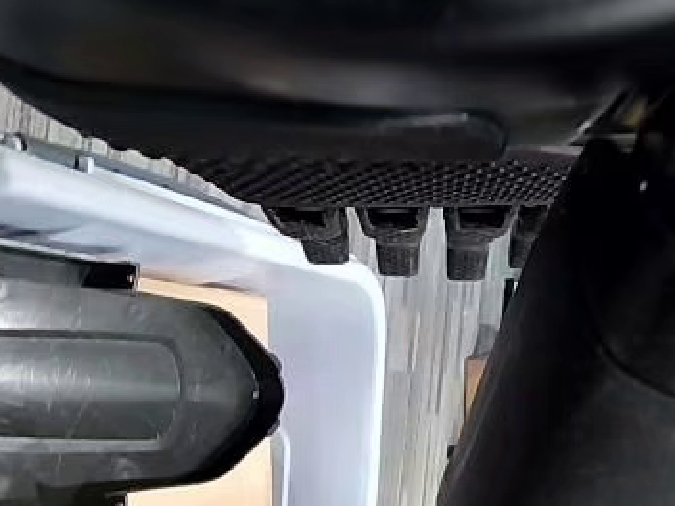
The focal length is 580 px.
lens-to-point at (x=535, y=278) distance (centimetres): 6
extra depth of the point at (x=177, y=437) over the point at (x=204, y=33) (centimetres): 33
lens-to-point at (x=121, y=443) distance (centimetres): 36
estimated 3D distance, the point at (x=305, y=89) to the point at (x=177, y=437) (centimetres): 37
the point at (x=597, y=374) distance from the point at (x=403, y=154) (centimetres): 3
sensor-to-point at (x=403, y=154) distance (centimetres): 7
the point at (x=305, y=89) depth (from camera) (centimetres): 6
range to the point at (x=597, y=374) (centimetres): 5
